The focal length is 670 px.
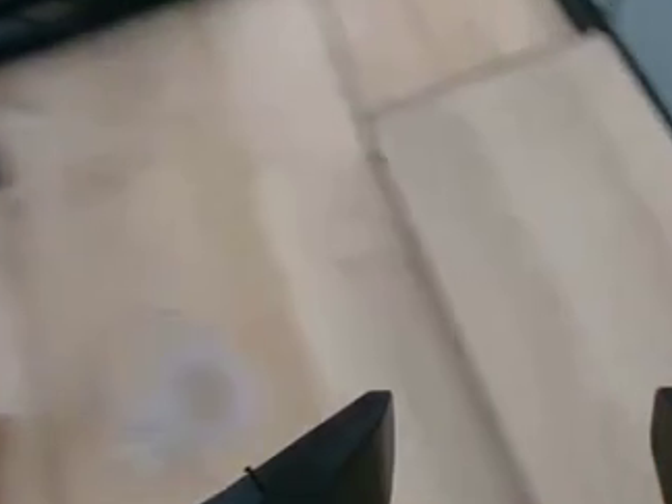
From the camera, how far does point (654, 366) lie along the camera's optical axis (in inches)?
14.95

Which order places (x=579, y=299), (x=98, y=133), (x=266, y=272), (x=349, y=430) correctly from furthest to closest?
1. (x=98, y=133)
2. (x=266, y=272)
3. (x=579, y=299)
4. (x=349, y=430)

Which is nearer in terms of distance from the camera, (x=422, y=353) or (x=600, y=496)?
(x=600, y=496)

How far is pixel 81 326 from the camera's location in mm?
538

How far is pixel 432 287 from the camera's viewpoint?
0.487 metres

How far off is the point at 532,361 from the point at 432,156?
0.549ft

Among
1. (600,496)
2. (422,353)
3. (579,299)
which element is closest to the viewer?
(600,496)

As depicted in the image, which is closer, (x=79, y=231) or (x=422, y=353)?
(x=422, y=353)

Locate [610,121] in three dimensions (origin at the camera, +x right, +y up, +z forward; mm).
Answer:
(198, 95, 462)

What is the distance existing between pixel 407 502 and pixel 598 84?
32.9 centimetres

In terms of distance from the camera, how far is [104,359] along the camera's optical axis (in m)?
0.522

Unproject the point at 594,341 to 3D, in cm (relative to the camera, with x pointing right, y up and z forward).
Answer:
(16.2, -5.5, 39.6)

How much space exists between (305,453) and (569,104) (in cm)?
45.3

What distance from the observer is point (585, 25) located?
544 millimetres

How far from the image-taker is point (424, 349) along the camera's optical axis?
46.7cm

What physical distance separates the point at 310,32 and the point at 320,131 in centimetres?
10.7

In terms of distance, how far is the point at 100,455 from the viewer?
1.607ft

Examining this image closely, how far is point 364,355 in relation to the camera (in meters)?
0.476

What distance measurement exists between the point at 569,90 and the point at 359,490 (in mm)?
460

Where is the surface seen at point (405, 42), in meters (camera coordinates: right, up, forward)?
(0.063, 0.181, 0.592)

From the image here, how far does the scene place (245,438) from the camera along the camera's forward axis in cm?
47.0

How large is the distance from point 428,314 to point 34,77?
42.4cm

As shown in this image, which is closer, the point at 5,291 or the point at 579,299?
the point at 579,299
